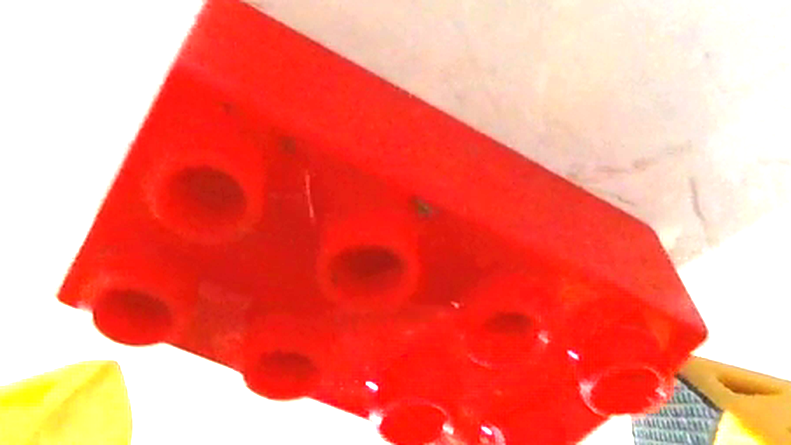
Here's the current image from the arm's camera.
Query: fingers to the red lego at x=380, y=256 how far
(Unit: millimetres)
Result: 33
